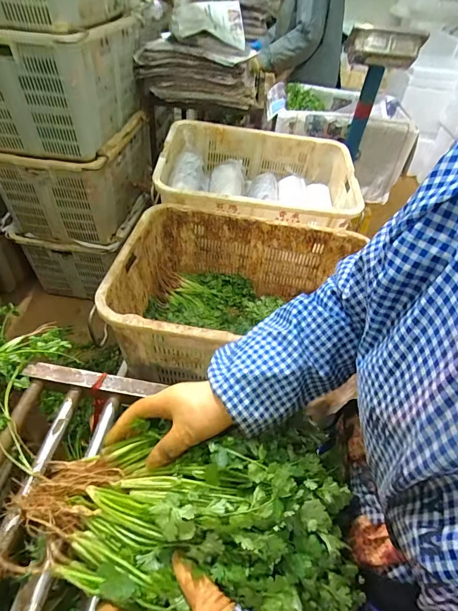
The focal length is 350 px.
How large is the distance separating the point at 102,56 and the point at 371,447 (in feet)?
4.533

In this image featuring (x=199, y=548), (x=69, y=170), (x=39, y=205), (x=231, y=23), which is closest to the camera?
(x=199, y=548)

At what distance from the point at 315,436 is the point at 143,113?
4.851ft

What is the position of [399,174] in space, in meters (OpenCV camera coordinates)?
(0.798, -0.613, 1.630)

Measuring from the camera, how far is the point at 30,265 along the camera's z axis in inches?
64.51

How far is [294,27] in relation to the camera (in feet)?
5.610

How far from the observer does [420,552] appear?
22.1 centimetres

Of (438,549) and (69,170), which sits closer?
(438,549)

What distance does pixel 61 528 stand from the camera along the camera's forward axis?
0.377 meters

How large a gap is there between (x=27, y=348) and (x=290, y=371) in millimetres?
403

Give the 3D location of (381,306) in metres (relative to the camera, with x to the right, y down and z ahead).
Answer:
(0.124, 0.001, 0.282)

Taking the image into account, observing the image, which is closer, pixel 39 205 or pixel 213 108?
pixel 39 205

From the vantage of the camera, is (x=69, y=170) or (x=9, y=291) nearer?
(x=69, y=170)

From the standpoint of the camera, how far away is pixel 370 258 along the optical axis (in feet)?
1.126

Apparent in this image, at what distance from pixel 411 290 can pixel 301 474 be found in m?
0.239

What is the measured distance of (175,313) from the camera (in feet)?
3.557

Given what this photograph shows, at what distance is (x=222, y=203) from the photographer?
1.099 metres

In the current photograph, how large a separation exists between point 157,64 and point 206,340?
1.330m

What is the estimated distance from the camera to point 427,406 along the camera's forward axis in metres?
0.214

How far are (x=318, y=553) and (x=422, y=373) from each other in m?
0.228

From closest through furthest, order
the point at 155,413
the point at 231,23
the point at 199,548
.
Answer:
the point at 199,548 → the point at 155,413 → the point at 231,23

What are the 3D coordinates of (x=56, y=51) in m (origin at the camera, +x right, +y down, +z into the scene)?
(-0.469, -0.690, 0.948)

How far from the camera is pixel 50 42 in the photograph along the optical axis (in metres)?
0.950
